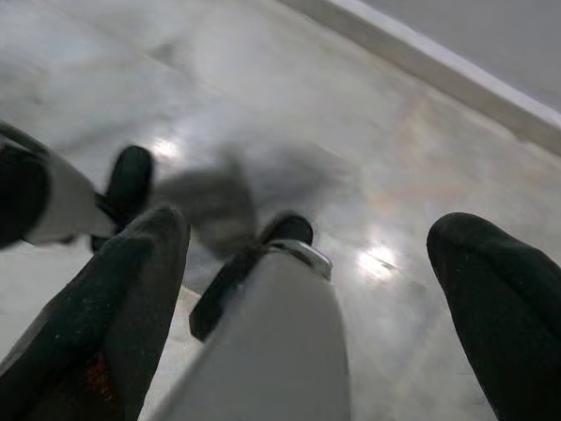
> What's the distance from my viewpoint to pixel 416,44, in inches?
20.7 in
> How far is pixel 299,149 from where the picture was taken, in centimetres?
59.6 cm
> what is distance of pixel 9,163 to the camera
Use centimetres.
28.4 cm
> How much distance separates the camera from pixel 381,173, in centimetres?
60.0 cm
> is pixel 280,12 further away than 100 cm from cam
no
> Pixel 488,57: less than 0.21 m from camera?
no
